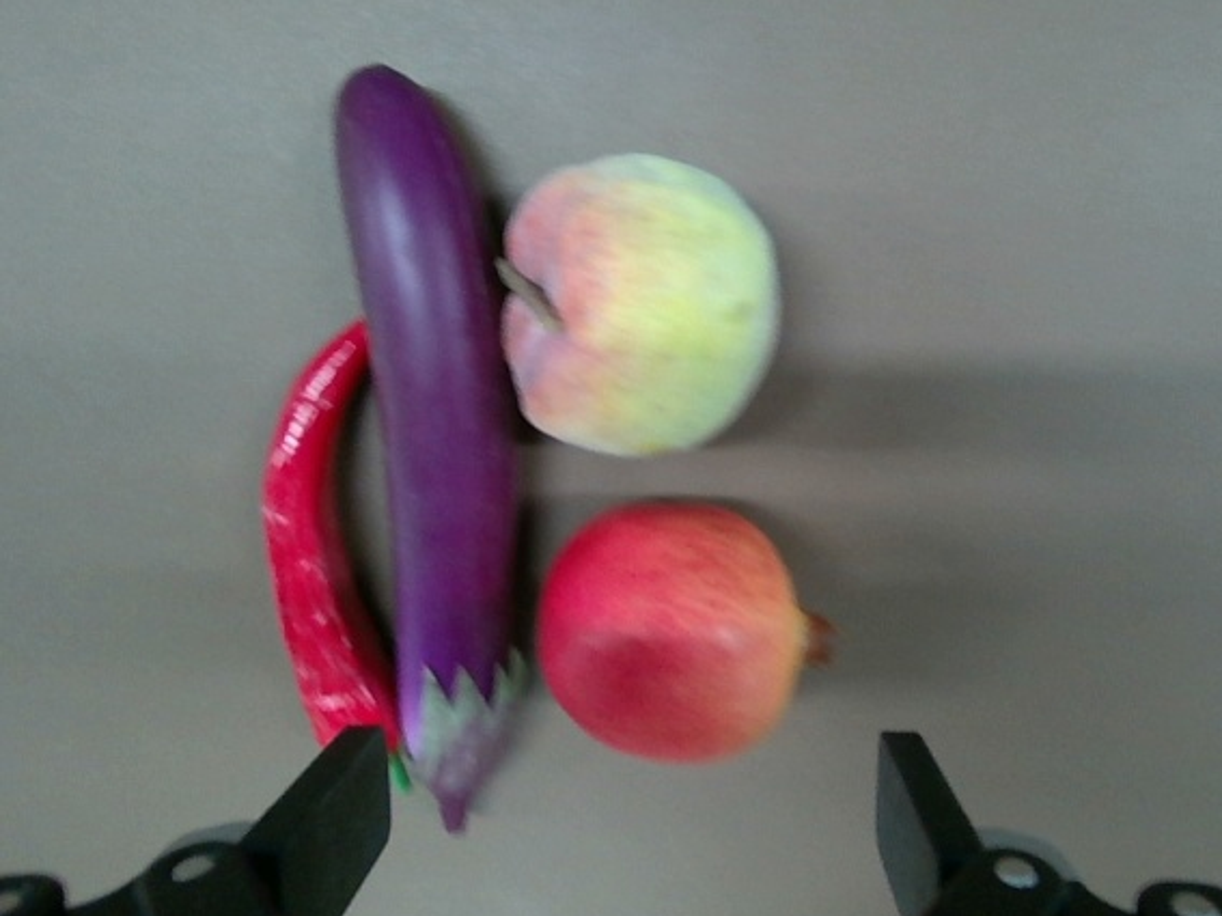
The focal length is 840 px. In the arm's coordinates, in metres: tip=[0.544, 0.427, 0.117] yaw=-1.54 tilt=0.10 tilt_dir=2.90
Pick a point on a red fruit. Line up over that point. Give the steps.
Red fruit: at (673, 628)
Spot straight below the gripper: (657, 629)
Gap right in the image ≈ 0.004 m
Gap up in the image ≈ 0.000 m
Image right, in the arm's axes = (cos(yaw), sin(yaw)) = (cos(-1.54), sin(-1.54)) = (0.031, -1.000)
Image up, in the arm's axes = (-sin(yaw), cos(yaw)) = (1.000, 0.031)
Move = gap right × image right + gap up × image up = 0.004 × (0.031, -1.000) + 0.000 × (1.000, 0.031) = (0.000, -0.004) m
Target = tip + move = (0.544, 0.427) + (0.000, -0.004) = (0.544, 0.423) m
Distance to move = √(0.000² + (-0.004)²) = 0.004 m
Lined up already (within 0.02 m)? 0.004 < 0.02, so yes
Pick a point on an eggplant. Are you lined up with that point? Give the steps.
Eggplant: at (432, 423)
Spot straight below the gripper: (657, 629)
Gap right in the image ≈ -0.064 m
Gap up in the image ≈ 0.051 m
Image right, in the arm's axes = (cos(yaw), sin(yaw)) = (cos(-1.54), sin(-1.54)) = (0.031, -1.000)
Image up, in the arm's axes = (-sin(yaw), cos(yaw)) = (1.000, 0.031)
Move = gap right × image right + gap up × image up = -0.064 × (0.031, -1.000) + 0.051 × (1.000, 0.031) = (0.049, 0.066) m
Target = tip + move = (0.544, 0.427) + (0.049, 0.066) = (0.593, 0.493) m
Distance to move = √(0.049² + 0.066²) = 0.082 m
Lined up (within 0.02 m)? 0.082 ≥ 0.02, so no
